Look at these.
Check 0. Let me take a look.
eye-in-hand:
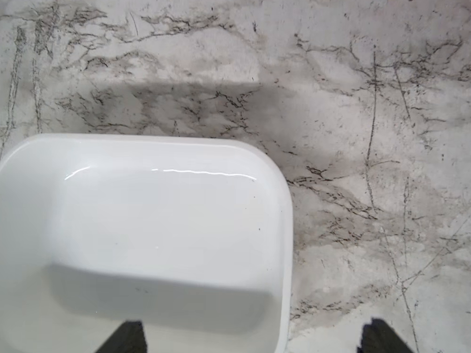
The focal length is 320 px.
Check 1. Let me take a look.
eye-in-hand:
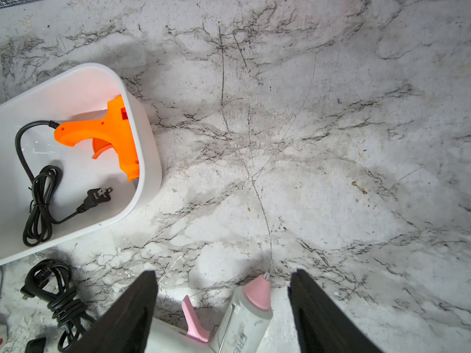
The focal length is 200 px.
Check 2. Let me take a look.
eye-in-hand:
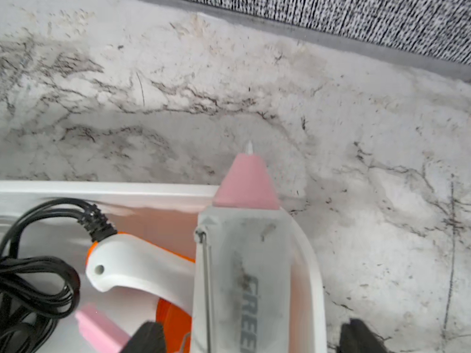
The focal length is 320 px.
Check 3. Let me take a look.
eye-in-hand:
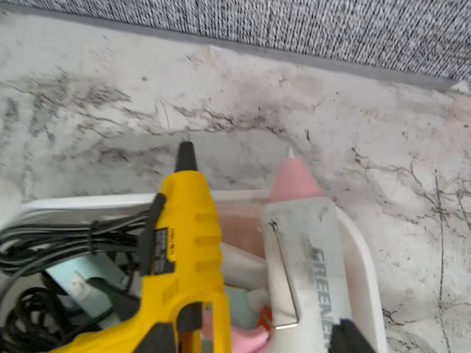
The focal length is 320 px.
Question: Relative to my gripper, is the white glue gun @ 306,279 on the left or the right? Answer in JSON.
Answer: {"estimate": "right"}

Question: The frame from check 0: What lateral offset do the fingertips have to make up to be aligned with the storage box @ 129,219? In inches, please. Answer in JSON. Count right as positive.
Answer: {"right_in": -4.6}

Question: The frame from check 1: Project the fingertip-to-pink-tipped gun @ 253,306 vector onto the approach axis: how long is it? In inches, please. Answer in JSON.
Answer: {"estimate_in": 2.3}

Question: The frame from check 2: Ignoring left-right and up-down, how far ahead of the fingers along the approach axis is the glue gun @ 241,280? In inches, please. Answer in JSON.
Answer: {"estimate_in": 1.1}

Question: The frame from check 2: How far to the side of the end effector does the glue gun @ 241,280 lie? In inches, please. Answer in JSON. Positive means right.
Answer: {"right_in": -0.2}

